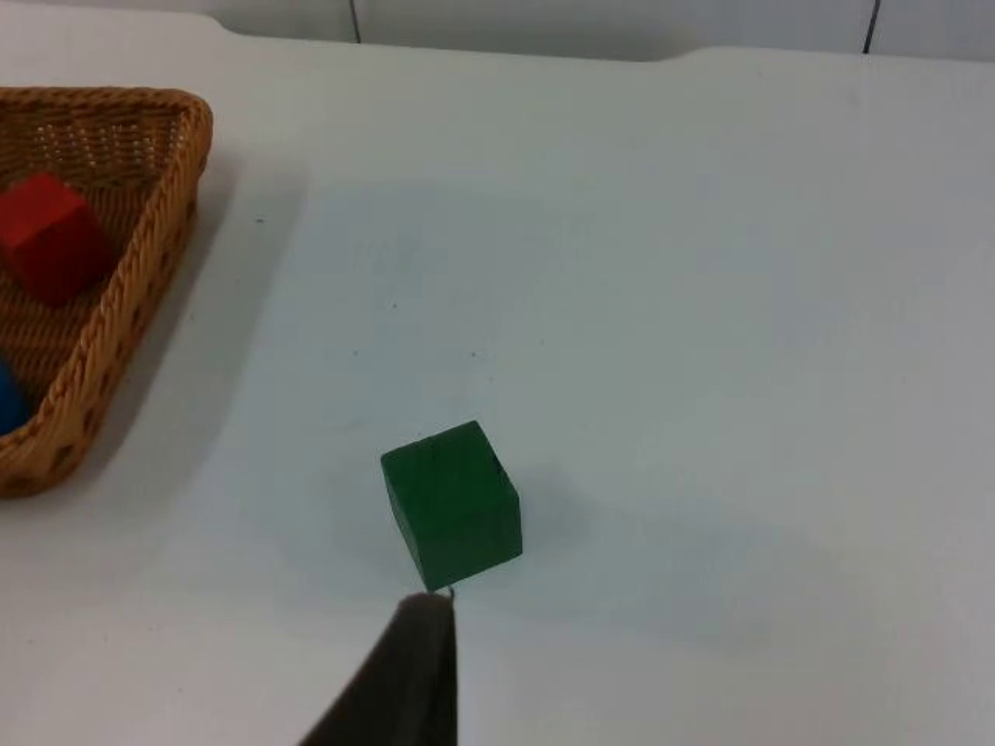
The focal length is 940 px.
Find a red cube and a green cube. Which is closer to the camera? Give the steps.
Red cube: pixel (56, 249), depth ≈ 53.8 cm
Green cube: pixel (454, 498), depth ≈ 40.7 cm
Depths: 40.7 < 53.8
Answer: green cube
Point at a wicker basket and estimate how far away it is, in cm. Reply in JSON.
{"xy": [129, 146], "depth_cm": 61.5}
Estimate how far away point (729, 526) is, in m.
0.45
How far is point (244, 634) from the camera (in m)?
0.43
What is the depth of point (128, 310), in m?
0.50
